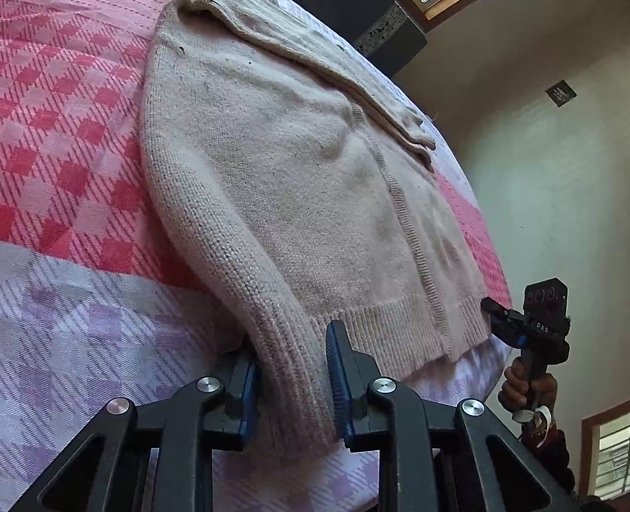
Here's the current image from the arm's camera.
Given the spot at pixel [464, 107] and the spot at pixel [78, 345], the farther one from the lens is the spot at pixel [464, 107].
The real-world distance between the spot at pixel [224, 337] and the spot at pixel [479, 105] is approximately 90.2 in.
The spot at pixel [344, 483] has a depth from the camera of 4.8 in.
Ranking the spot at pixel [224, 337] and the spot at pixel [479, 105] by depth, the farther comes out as the spot at pixel [479, 105].
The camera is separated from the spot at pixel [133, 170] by 4.4 in.
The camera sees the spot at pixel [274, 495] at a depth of 3.8 in.
